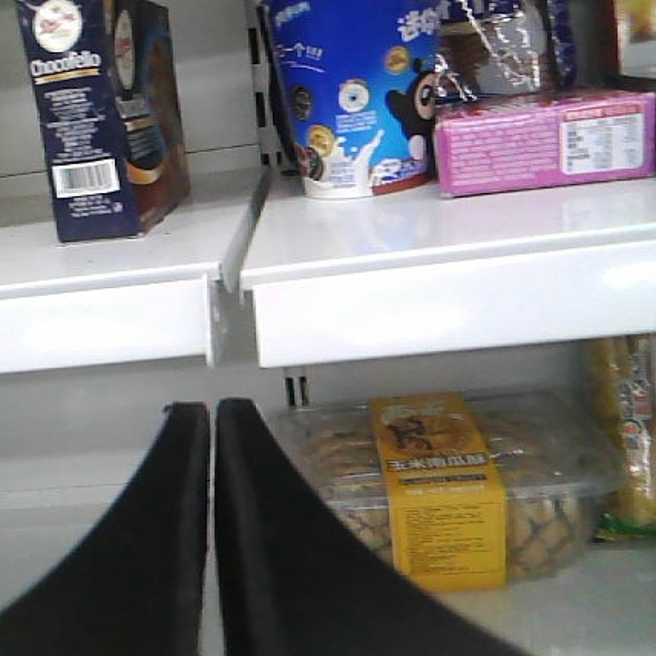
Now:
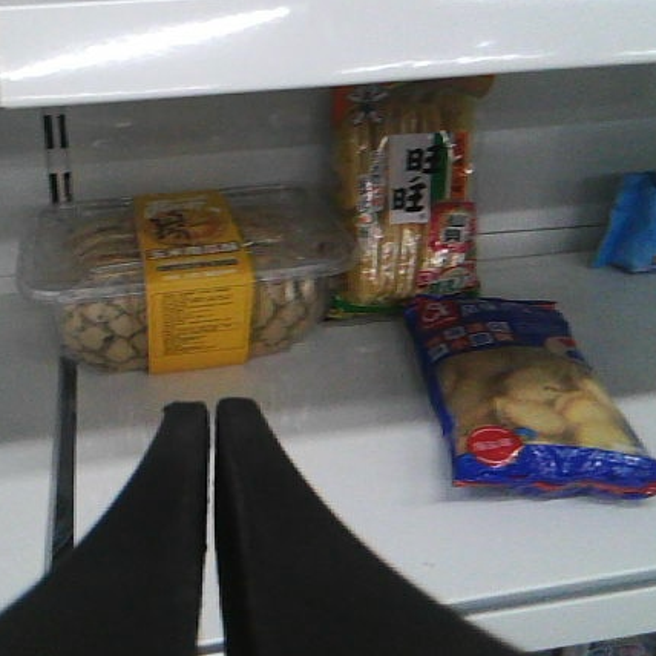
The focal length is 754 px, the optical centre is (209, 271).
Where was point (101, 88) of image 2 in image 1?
[347, 348]
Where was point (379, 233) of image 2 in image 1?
[650, 444]
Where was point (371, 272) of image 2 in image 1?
[646, 488]
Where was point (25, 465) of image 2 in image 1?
out of view
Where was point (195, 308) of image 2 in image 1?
[442, 526]
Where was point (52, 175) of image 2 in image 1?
[289, 379]
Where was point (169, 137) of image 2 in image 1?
hidden
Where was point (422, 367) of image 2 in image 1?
out of view
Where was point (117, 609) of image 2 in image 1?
on the gripper
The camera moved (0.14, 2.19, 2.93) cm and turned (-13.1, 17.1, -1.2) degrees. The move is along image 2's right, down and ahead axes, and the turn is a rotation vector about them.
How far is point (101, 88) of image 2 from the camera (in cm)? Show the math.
Same point in image 1: (347, 348)
Lens distortion: small
Without the rotation = (347, 348) rotated by (13.1, -17.1, 1.2) degrees = (119, 174)
Disparity in y = 174 − 88 = 86 px
Pixels from centre = 174 − 271 = -97 px
Depth = (focal length × move down − pixels from centre × move ahead) ÷ disparity = (754 × 2.19 − (-97) × 2.93) ÷ 86 = (1651.26 − (-284.21)) ÷ 86 = 1935.47 ÷ 86 = 22.5 cm
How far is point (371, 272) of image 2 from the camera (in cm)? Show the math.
Same point in image 1: (646, 488)
Lens distortion: too large to triangulate
Estimated depth ≈ 60.7 cm
